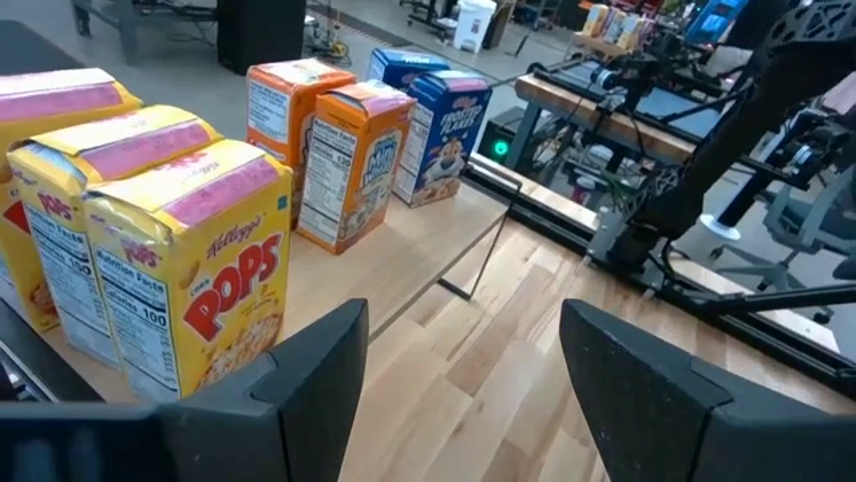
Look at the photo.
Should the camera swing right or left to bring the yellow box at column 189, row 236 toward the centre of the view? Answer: Left
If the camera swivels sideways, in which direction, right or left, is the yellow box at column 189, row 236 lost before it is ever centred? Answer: Right
